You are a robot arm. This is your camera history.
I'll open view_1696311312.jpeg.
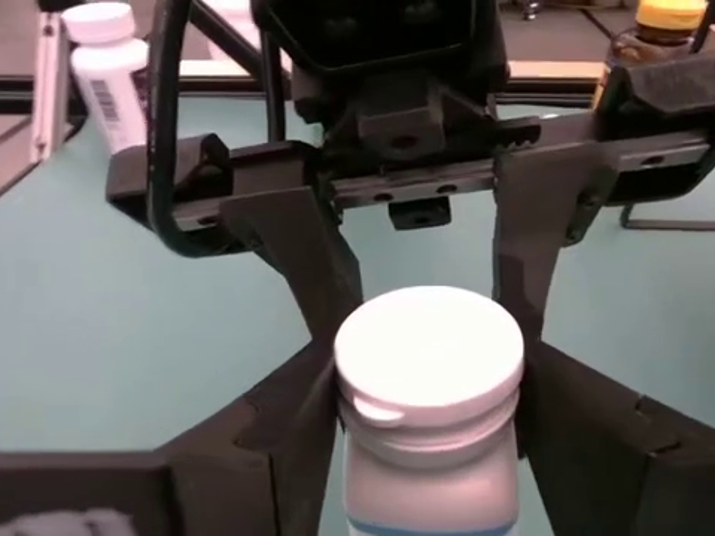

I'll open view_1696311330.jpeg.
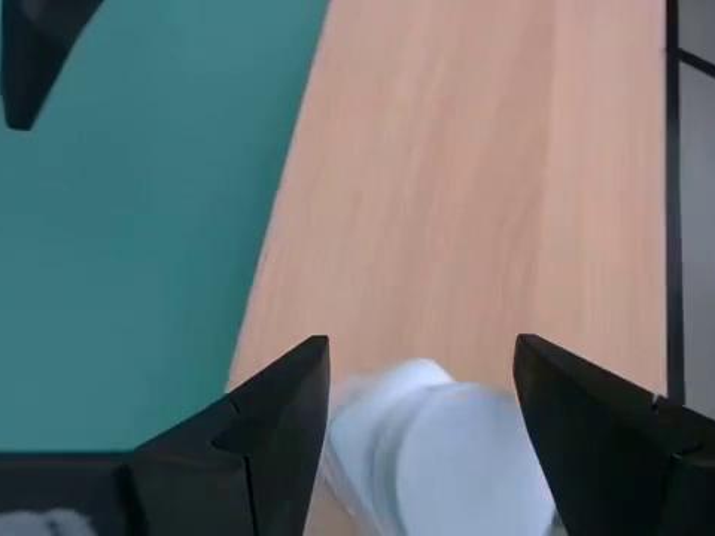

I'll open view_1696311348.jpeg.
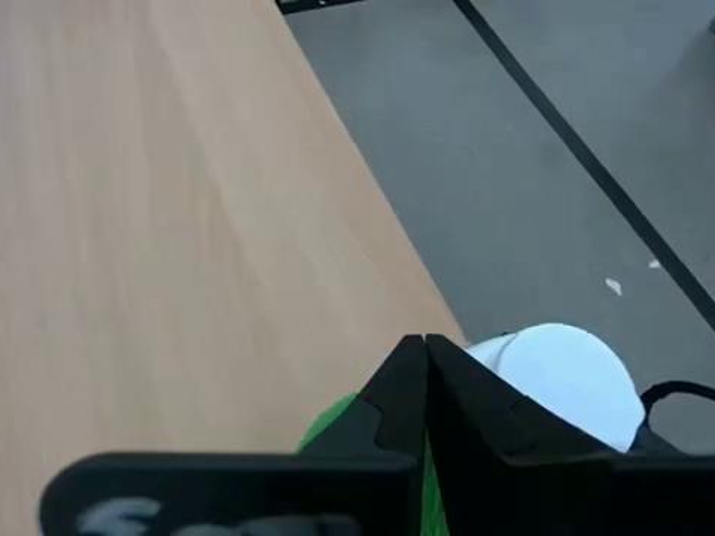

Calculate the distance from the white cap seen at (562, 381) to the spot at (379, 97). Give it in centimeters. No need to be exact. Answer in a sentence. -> The distance of the white cap seen at (562, 381) from the spot at (379, 97) is about 165 cm.
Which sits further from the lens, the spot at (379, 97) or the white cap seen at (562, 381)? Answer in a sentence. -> In this photo, of the white cap seen at (562, 381) and the spot at (379, 97), the more distant one is the spot at (379, 97).
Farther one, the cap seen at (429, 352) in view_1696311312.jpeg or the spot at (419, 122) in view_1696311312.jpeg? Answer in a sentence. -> Of the two, the cap seen at (429, 352) in view_1696311312.jpeg and the spot at (419, 122) in view_1696311312.jpeg, the farther is the spot at (419, 122) in view_1696311312.jpeg.
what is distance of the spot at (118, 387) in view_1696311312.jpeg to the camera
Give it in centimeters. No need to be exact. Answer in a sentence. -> By my estimate, the spot at (118, 387) in view_1696311312.jpeg is 27 cm from the camera.
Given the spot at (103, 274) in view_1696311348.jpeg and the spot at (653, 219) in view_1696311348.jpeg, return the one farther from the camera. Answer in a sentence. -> Of the spot at (103, 274) in view_1696311348.jpeg and the spot at (653, 219) in view_1696311348.jpeg, the one farther from the camera is the spot at (653, 219) in view_1696311348.jpeg.
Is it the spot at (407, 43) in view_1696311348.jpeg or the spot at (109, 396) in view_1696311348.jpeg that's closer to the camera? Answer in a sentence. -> Between the spot at (407, 43) in view_1696311348.jpeg and the spot at (109, 396) in view_1696311348.jpeg, the lens is nearest to the spot at (109, 396) in view_1696311348.jpeg.
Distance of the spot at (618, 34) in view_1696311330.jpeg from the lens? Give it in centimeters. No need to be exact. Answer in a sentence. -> The distance from the camera to the spot at (618, 34) in view_1696311330.jpeg is 27 cm.
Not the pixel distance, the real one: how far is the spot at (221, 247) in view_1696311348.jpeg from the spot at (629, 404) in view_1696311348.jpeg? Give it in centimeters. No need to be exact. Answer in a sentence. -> The distance from the spot at (221, 247) in view_1696311348.jpeg to the spot at (629, 404) in view_1696311348.jpeg is 18 cm.
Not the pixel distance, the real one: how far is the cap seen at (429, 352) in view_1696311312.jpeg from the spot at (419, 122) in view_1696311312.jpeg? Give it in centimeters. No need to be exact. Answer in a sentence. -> As the crow flies, the cap seen at (429, 352) in view_1696311312.jpeg to the spot at (419, 122) in view_1696311312.jpeg is 6 cm.
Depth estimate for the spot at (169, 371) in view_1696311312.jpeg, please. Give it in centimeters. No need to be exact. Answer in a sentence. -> Relative to the camera, the spot at (169, 371) in view_1696311312.jpeg sits at a depth of 28 cm.
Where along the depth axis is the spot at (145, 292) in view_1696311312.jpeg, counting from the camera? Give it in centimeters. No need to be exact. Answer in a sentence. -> The spot at (145, 292) in view_1696311312.jpeg lies at roughly 33 cm from the camera.
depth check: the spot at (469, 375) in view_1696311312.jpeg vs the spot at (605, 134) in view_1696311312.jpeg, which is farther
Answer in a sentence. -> Between the spot at (469, 375) in view_1696311312.jpeg and the spot at (605, 134) in view_1696311312.jpeg, the one lying at greater depth is the spot at (605, 134) in view_1696311312.jpeg.
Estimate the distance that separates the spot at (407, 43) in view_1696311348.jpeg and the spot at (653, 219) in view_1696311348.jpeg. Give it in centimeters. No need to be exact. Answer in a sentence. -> Measured in 3D, the distance from the spot at (407, 43) in view_1696311348.jpeg to the spot at (653, 219) in view_1696311348.jpeg is 106 cm.
